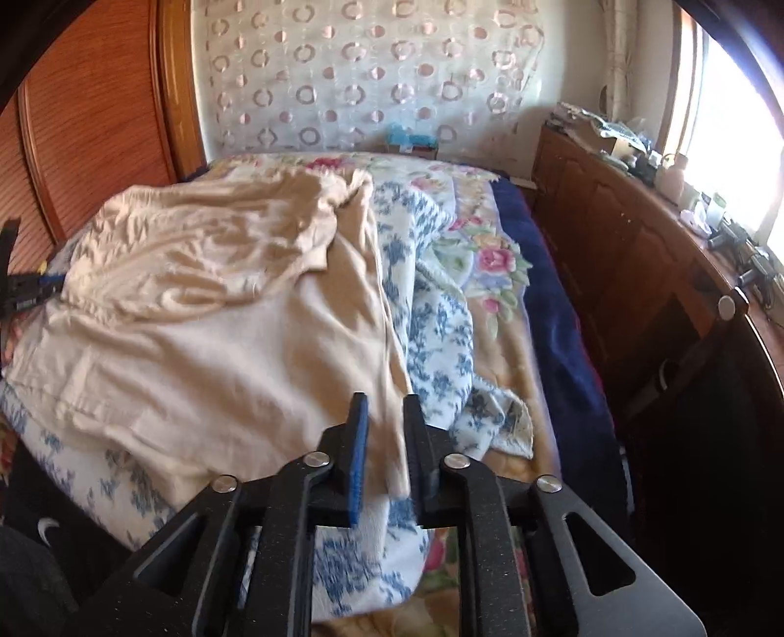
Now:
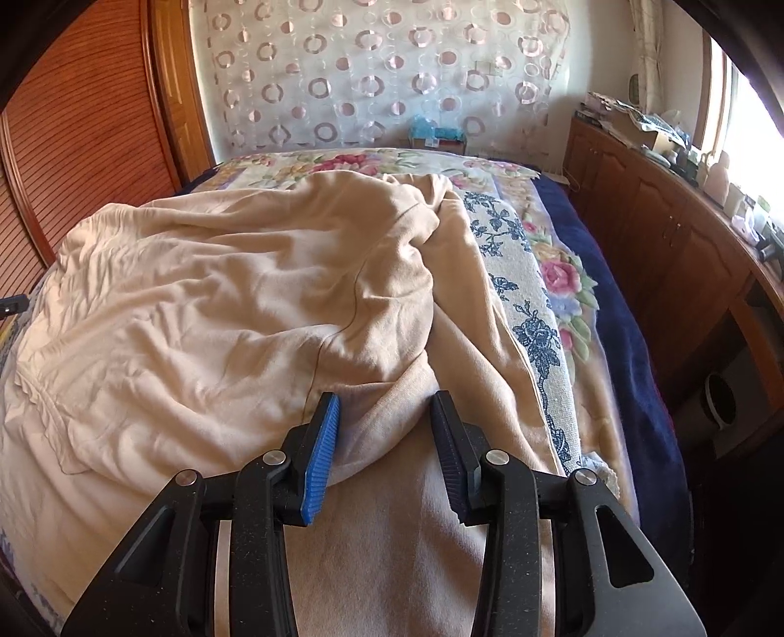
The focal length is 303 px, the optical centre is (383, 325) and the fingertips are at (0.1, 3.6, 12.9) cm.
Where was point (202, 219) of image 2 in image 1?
[216, 197]
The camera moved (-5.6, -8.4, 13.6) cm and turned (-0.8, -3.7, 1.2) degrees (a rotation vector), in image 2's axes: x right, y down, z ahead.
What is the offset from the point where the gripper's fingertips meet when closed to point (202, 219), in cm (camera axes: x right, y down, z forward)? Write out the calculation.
In image 1: (216, 197)
Lens distortion: too large to triangulate
Depth by eye: about 20.7 cm
Right of the camera: about -15.1 cm
Down from the camera: about -8.8 cm
From the fingertips = (right, down, depth) - fingertips = (-15.1, -8.8, 20.7) - (0.1, 3.6, 12.9) = (-15.2, -12.4, 7.8) cm
Between the fingers? no
